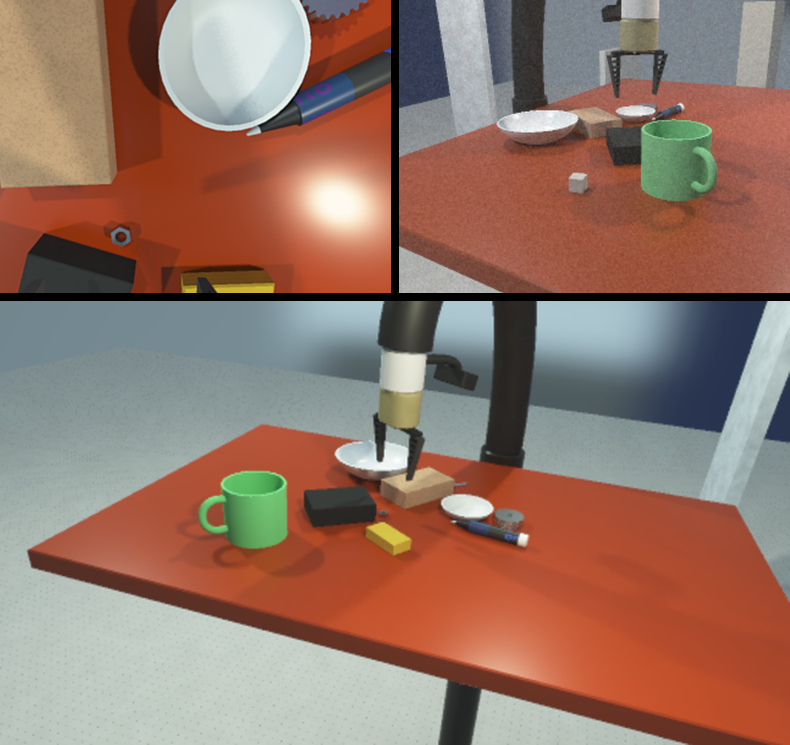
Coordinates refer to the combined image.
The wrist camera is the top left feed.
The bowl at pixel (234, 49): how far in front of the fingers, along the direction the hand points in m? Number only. 0.07
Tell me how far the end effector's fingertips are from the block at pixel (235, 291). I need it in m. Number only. 0.10
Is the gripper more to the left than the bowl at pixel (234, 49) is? yes
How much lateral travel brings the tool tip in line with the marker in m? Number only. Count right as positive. 0.13
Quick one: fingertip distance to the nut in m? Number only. 0.08
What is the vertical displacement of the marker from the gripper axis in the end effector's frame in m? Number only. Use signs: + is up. 0.09
